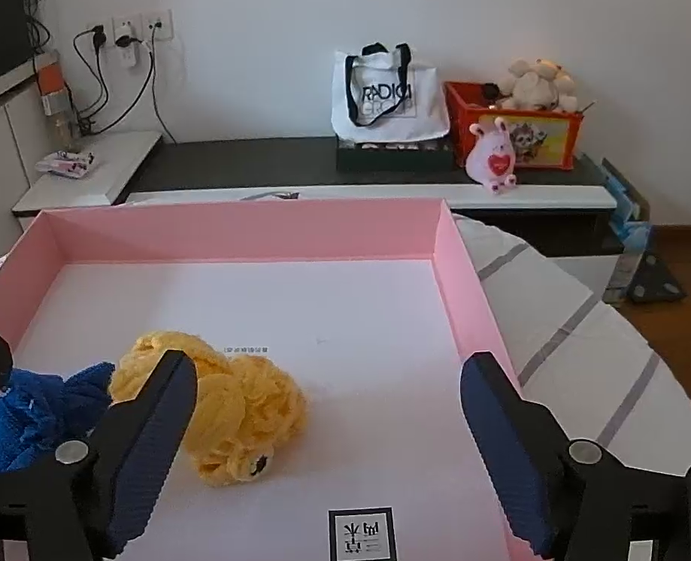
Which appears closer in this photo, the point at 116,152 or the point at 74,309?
the point at 74,309

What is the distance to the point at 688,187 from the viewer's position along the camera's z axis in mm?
1444

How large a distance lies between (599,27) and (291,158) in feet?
3.299

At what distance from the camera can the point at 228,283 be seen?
30.6 centimetres

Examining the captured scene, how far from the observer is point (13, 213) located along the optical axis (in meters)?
0.960

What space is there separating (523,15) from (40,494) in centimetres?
138.9

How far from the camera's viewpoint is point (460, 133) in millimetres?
1115

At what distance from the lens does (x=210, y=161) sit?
1194 millimetres

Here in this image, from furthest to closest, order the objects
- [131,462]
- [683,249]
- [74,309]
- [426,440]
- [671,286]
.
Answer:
[683,249], [671,286], [74,309], [426,440], [131,462]

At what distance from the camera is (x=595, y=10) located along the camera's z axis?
1.045m

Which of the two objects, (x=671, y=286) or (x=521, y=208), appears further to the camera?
(x=671, y=286)

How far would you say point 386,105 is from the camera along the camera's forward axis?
110.9 cm

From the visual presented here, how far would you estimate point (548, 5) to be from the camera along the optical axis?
3.445 ft

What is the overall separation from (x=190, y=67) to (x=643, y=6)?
1381 mm

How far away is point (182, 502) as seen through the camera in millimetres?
190

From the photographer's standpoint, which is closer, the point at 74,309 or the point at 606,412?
the point at 606,412

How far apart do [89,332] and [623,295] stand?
1.490 m

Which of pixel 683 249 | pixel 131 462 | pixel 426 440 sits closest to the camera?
pixel 131 462

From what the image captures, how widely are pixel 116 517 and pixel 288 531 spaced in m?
0.139

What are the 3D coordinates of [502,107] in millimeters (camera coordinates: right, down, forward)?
(415, -444, 1106)

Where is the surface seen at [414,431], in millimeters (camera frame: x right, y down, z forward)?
(35, 76, 225)

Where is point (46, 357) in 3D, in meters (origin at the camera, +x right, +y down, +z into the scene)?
(-0.188, 0.053, 0.249)

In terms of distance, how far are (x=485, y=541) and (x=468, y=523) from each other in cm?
1.3
